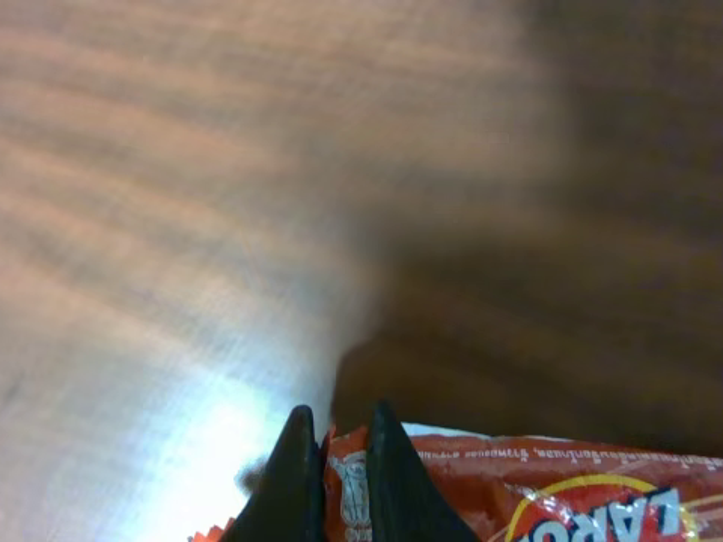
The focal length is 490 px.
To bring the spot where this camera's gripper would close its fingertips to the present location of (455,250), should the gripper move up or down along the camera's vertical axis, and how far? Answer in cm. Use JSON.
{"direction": "up", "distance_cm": 3.9}

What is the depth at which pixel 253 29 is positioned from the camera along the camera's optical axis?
0.381ft

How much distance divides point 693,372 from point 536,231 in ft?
0.141

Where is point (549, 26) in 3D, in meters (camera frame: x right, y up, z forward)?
(0.041, 0.054, 0.110)

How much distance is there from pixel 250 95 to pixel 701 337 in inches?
4.44

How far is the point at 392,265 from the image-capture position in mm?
112

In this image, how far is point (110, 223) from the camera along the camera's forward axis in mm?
118

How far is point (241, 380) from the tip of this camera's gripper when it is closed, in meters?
0.031

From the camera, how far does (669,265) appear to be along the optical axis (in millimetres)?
106

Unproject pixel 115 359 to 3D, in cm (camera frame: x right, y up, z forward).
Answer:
(-6.1, -2.2, 11.7)

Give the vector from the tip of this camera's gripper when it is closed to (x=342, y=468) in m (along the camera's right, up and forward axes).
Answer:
(0.003, -0.002, -0.005)

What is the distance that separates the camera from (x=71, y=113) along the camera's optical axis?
120 mm

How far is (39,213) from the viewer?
120 millimetres

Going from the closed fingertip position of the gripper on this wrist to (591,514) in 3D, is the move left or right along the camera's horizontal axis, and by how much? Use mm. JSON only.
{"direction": "right", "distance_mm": 51}

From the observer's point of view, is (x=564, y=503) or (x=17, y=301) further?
(x=17, y=301)

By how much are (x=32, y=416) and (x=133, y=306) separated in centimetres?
4.0

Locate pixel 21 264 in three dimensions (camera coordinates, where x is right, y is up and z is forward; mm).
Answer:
(-88, 2, 120)

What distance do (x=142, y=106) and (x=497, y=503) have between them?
12.2cm

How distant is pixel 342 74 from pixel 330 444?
0.083 meters

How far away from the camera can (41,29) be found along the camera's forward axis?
0.121m

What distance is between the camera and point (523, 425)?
0.354 feet

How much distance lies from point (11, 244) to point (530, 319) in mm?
130

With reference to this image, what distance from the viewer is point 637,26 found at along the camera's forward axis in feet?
0.355
